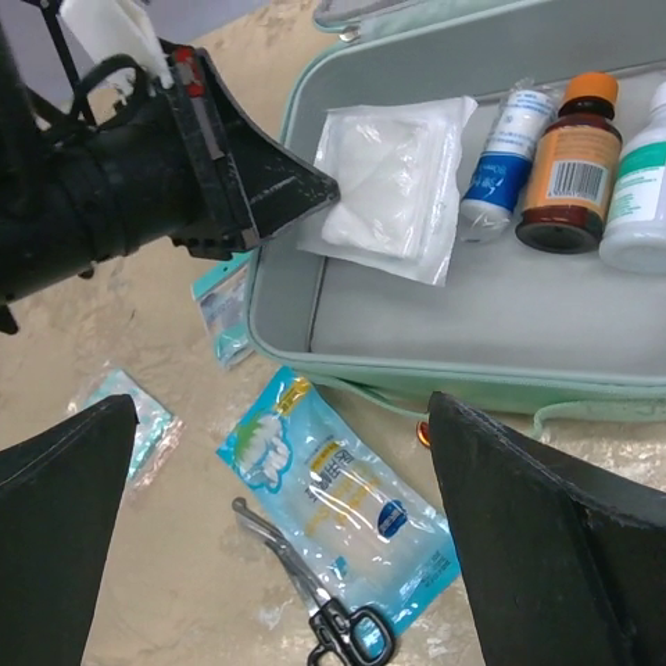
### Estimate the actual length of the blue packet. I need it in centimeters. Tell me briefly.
Roughly 17.4 centimetres at its longest.

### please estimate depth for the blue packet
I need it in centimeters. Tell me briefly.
The camera is 34.7 centimetres from the blue packet.

